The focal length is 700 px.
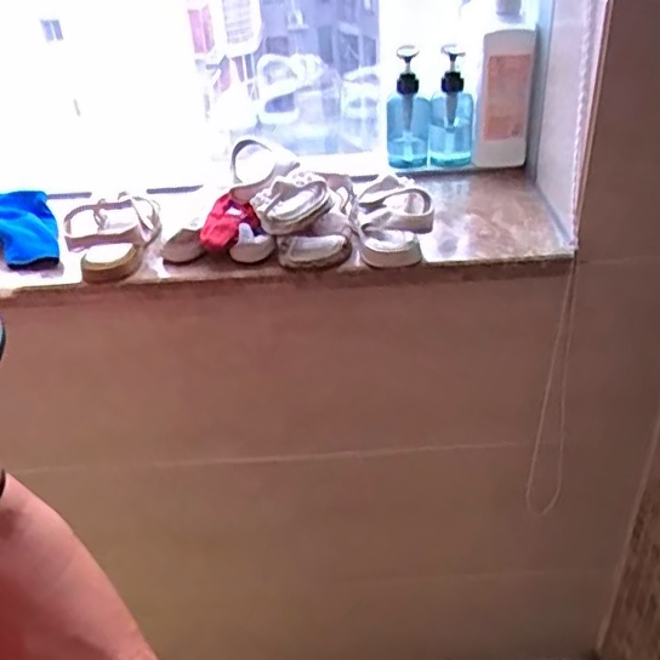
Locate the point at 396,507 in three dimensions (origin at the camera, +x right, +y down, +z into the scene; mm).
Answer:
(101, 273, 1070)

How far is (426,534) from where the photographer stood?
44.20 inches

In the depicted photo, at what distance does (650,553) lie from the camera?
0.97 metres

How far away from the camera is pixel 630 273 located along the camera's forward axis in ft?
2.48

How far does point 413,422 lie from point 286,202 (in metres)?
0.38

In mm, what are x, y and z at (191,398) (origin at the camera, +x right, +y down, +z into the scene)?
(-175, 86, 880)

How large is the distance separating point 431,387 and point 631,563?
1.371 feet

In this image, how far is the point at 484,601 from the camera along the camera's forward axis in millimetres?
1198

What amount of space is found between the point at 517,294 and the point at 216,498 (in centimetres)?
51.4

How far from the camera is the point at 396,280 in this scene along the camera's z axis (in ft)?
2.56

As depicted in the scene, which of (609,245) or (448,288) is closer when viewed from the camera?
(448,288)

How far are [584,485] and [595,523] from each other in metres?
0.08

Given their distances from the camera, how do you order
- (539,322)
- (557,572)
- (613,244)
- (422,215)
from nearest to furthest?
(422,215)
(539,322)
(613,244)
(557,572)

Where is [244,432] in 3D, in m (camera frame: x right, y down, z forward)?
(-0.112, 0.134, 0.914)

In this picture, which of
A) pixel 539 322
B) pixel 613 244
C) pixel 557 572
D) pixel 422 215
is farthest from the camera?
pixel 557 572

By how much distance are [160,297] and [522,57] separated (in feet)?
1.69

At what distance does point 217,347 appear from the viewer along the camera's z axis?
82.0 centimetres

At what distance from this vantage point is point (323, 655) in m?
1.21

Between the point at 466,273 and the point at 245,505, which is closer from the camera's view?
the point at 466,273

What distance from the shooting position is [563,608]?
1148 millimetres

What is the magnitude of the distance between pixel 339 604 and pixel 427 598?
0.15m

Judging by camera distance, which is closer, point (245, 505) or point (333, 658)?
point (245, 505)

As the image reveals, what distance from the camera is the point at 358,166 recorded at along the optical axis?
96.9cm
